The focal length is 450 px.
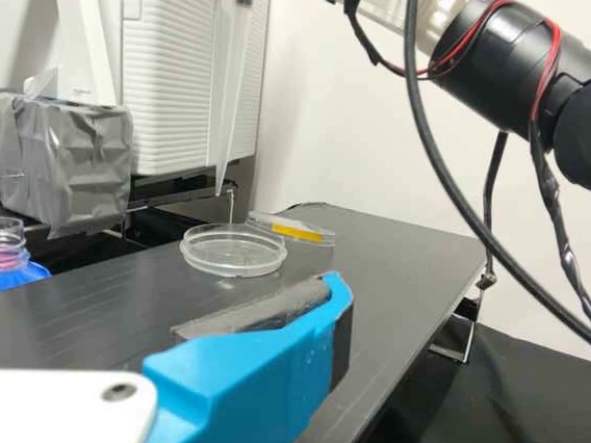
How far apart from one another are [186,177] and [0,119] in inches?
9.67

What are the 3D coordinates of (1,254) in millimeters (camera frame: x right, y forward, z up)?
(-213, 328, -24)

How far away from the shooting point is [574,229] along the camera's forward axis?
2.083 feet

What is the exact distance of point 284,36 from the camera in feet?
2.508

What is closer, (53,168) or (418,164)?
(53,168)

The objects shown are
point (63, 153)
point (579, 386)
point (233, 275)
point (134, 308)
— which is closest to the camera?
point (134, 308)

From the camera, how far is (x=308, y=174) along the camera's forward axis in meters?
0.793

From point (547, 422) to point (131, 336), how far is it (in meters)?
0.370

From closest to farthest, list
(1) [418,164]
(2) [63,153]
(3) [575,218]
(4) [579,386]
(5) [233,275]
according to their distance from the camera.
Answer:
(5) [233,275], (2) [63,153], (4) [579,386], (3) [575,218], (1) [418,164]

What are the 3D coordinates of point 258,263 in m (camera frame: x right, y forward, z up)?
(-0.033, 0.402, -0.038)

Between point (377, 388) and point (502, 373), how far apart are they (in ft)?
0.993

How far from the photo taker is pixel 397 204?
74.1cm

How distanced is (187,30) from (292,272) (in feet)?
1.050

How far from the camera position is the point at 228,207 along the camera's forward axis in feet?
2.515

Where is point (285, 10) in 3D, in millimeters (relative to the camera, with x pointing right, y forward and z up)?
(-17, 755, 347)

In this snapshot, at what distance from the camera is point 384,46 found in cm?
71.7

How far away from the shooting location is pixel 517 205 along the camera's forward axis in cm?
66.8

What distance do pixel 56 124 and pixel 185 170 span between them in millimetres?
184

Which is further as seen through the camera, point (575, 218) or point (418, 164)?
point (418, 164)

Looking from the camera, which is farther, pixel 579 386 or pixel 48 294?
pixel 579 386

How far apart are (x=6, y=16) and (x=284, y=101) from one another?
0.412 m

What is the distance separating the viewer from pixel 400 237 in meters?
0.546

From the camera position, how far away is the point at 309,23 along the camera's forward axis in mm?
745
